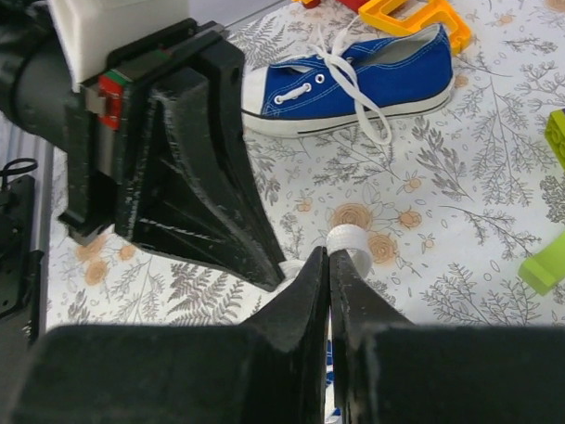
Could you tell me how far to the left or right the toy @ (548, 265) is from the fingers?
Right: 0.165m.
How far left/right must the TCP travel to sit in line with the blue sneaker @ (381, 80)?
Right: 0.051m.
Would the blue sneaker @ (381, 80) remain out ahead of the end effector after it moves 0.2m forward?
Yes.
